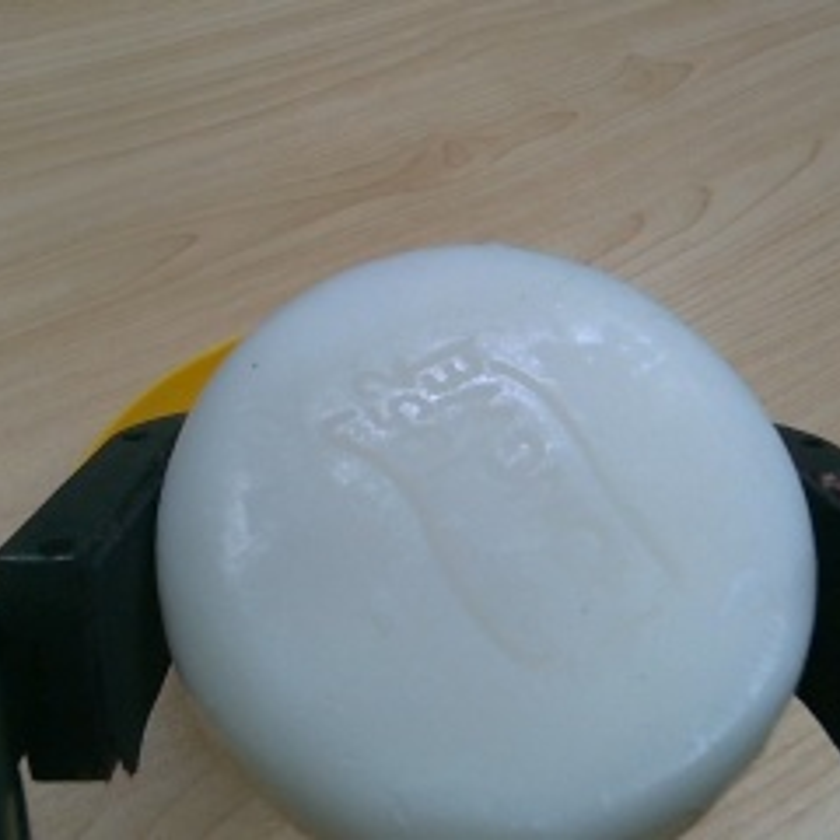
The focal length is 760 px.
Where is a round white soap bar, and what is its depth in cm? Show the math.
Pixel: (484, 537)
Edges: (159, 542), (810, 542)
Apparent span = 810 - 159 = 651 px
Real span ~ 6.1 cm
Distance from the camera = focal length * real span / apparent span = 760 * 6.1 / 651 = 7.1 cm
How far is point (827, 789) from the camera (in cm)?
18.9
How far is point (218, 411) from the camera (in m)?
0.075
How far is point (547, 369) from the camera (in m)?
0.072
